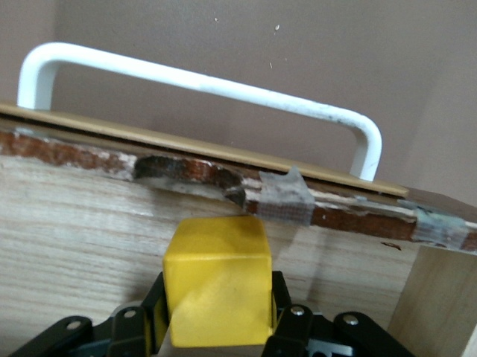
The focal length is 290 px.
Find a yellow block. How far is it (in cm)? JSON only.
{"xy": [218, 258], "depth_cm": 13.1}
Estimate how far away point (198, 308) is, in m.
0.135
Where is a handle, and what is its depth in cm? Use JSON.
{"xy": [42, 62], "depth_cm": 11.7}
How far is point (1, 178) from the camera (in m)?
0.157
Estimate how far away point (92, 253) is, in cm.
17.1
